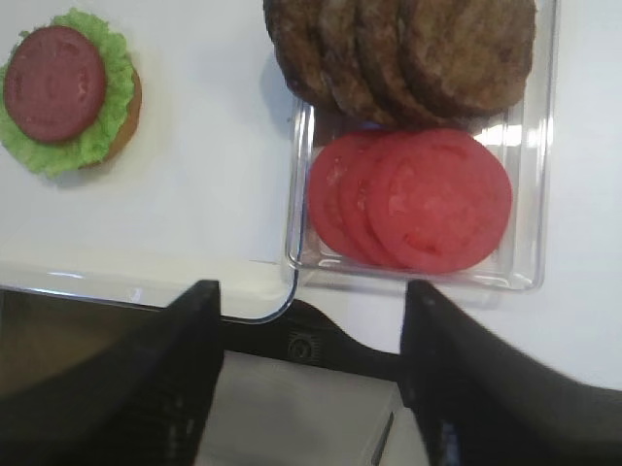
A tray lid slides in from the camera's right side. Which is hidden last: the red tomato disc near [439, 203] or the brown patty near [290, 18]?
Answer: The brown patty.
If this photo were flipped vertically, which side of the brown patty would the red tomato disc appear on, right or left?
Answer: Right.
